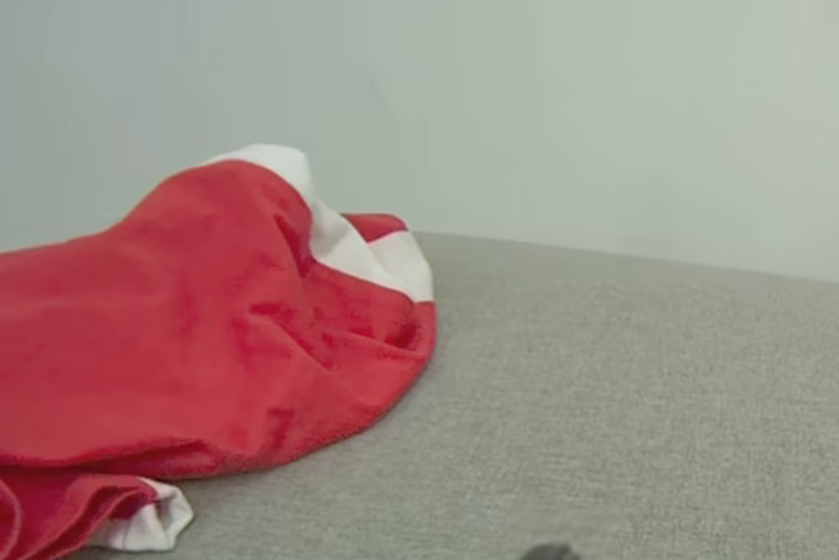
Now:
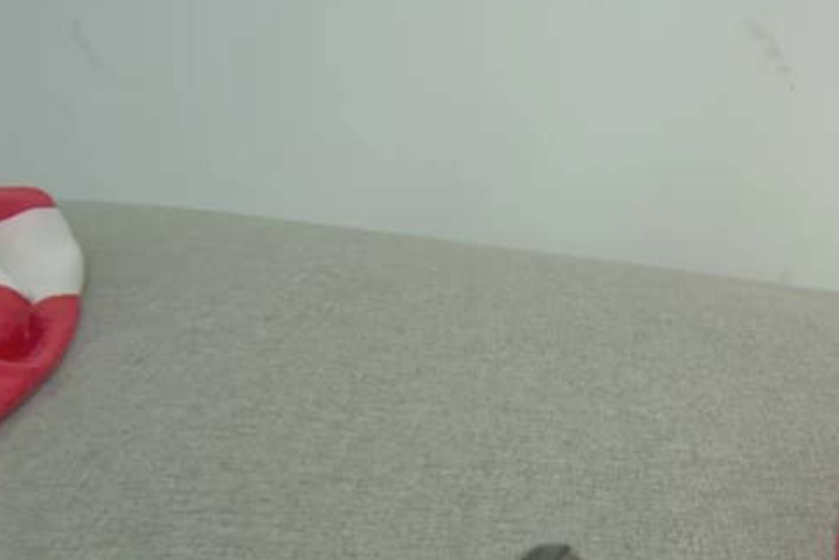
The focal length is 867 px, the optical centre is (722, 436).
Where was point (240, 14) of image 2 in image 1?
[505, 69]
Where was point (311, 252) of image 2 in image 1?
[593, 271]
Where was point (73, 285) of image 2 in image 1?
[429, 294]
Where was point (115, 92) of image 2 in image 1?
[396, 138]
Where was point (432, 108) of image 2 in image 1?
[663, 148]
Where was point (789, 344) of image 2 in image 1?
out of view
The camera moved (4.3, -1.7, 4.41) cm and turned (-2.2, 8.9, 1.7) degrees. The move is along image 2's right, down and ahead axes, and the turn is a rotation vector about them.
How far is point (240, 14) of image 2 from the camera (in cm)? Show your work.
Same point in image 1: (505, 69)
Lens distortion: too large to triangulate
Estimated depth ~ 52.1 cm
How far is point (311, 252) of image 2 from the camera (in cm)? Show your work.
Same point in image 1: (593, 271)
Lens distortion: small
Without the rotation = (593, 271) rotated by (2.2, -8.9, -1.7) degrees = (444, 236)
Parallax in x = 444 - 311 = 133 px
Pixels from centre = 444 - 722 = -278 px
Depth = (focal length * move right - pixels from centre * move ahead) / parallax = (867 * 4.3 - (-278) * 4.41) / 133 = (3728.1 - (-1225.98)) / 133 = 4954.08 / 133 = 37.2 cm
